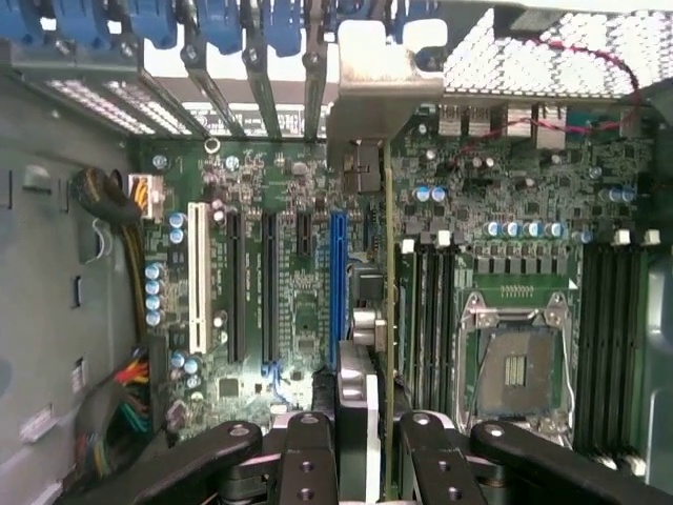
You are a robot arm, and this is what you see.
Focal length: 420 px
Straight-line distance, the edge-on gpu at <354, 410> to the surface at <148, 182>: 0.17 meters.
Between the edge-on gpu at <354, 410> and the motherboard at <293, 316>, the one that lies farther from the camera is the motherboard.
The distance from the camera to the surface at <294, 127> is 0.22 meters.
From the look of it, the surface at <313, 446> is 0.09 meters from the camera.
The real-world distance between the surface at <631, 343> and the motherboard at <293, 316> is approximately 0.22 meters.
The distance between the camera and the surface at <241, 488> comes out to 0.09 meters.
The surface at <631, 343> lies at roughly 0.27 meters from the camera.
